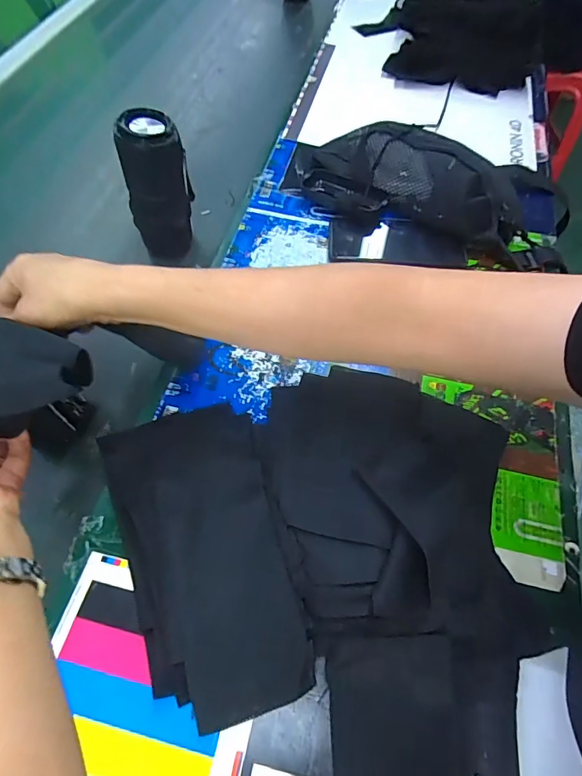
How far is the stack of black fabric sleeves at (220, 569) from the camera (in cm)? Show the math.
Edges: (166, 417), (243, 722)
True size ≈ 24.8 cm
Size in the image = sqrt((243 - 166)^2 + (722 - 417)^2) = 315 px
Focal length ≈ 430 px
Distance = focal length * true size / size in the image = 430 * 24.8 / 315 = 33.9 cm
